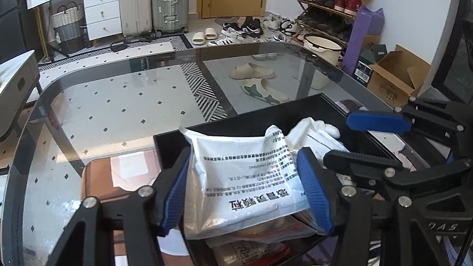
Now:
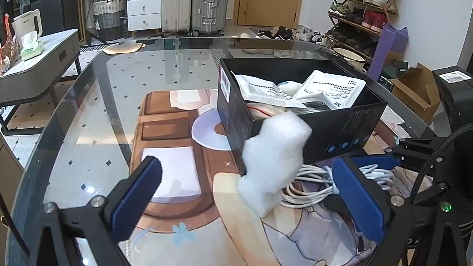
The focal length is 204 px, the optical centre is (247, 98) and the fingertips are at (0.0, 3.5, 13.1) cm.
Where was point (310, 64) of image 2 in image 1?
[297, 110]
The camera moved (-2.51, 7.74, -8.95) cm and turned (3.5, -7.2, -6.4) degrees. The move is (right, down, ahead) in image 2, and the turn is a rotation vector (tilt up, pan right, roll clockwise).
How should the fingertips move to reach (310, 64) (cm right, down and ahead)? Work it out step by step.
Same point in image 1: (297, 110)
Lens distortion: small
Corrected for the turn = (297, 110) rotated by (-3.5, 7.2, 6.4) degrees = (323, 131)
Shift in y = 131 − 64 = 67 px
Pixels from centre = 131 − 98 = 33 px
Depth = (focal length × move down − pixels from centre × move ahead) ÷ shift = (204 × 7.74 − 33 × (-8.95)) ÷ 67 = (1578.96 − (-295.35)) ÷ 67 = 1874.31 ÷ 67 = 28.0 cm
Right of the camera ≈ 9.0 cm
Down from the camera ≈ -4.8 cm
Offset = (right, down, depth) − fingertips = (9.0, -4.8, 28.0) − (0.0, 3.5, 13.1) = (9.0, -8.3, 14.9) cm
Is that point where the fingertips would close? no
